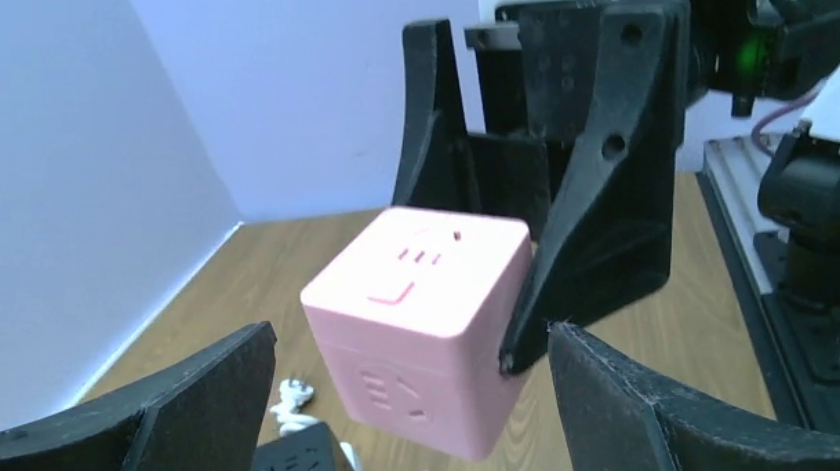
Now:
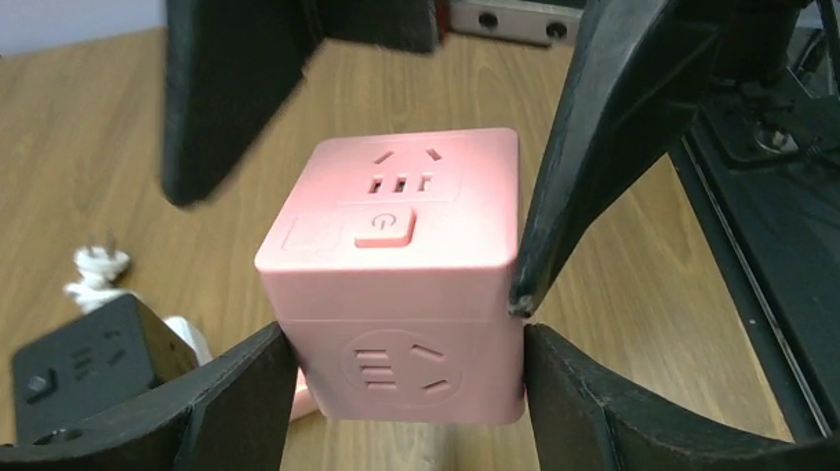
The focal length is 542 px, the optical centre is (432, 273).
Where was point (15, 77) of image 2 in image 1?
[252, 241]
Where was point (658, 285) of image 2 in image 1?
out of view
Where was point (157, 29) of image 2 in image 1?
[354, 213]
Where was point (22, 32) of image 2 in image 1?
[262, 208]
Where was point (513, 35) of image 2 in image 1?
moved
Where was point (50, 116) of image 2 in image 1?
[271, 273]
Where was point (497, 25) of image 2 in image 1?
moved
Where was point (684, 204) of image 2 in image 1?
[768, 409]
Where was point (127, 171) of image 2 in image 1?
hidden
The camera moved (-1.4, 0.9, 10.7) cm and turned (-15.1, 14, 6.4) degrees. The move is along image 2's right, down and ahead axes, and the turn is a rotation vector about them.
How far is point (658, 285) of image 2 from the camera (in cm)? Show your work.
Match in image 1: out of view, so can't triangulate
Depth: about 30.9 cm
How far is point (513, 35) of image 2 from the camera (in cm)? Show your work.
Match in image 1: it moved, so can't triangulate
Depth: about 15.7 cm
